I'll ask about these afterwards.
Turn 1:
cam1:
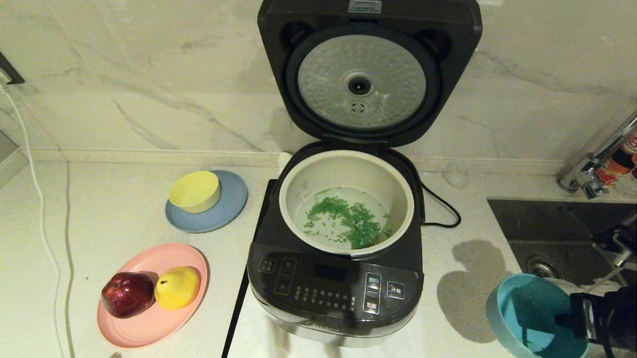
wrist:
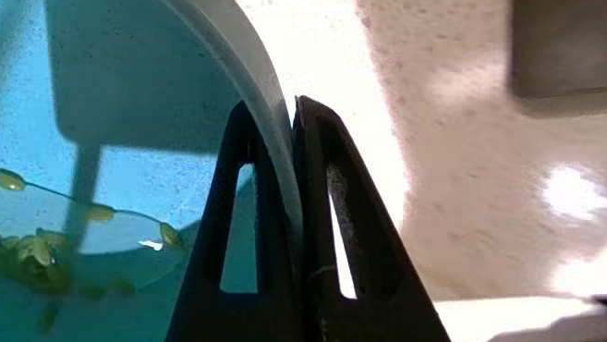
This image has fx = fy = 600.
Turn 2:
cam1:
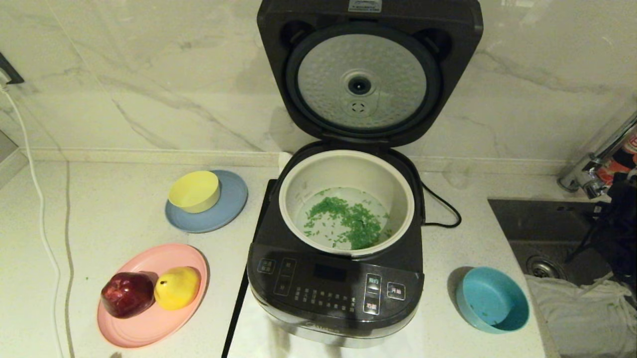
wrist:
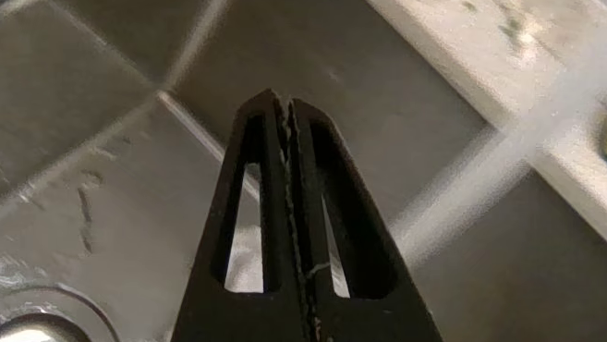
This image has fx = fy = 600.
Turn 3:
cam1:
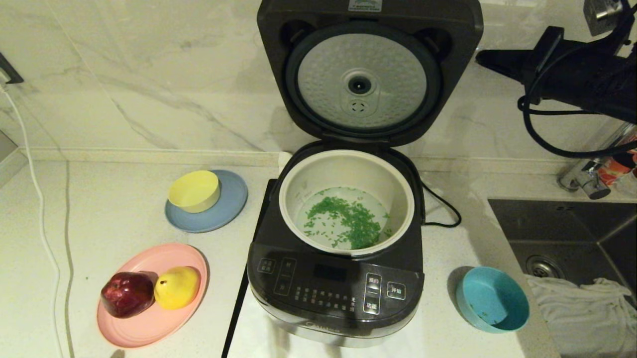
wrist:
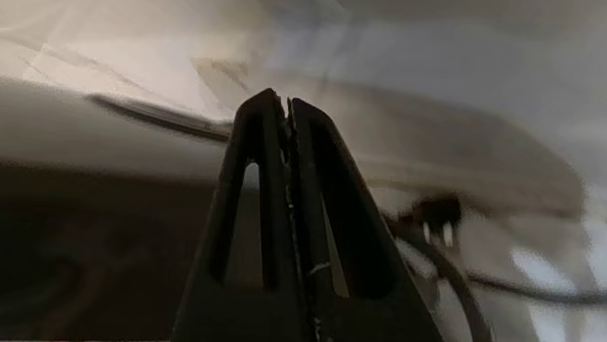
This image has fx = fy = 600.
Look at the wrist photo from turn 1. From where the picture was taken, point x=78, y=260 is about 16.2 cm away.
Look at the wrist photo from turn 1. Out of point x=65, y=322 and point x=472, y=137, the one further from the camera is point x=472, y=137.
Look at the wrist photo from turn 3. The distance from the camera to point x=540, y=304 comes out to 42.3 cm.
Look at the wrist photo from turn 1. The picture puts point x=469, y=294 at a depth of 31.1 cm.
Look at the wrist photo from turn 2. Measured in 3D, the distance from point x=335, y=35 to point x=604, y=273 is 25.0 cm.
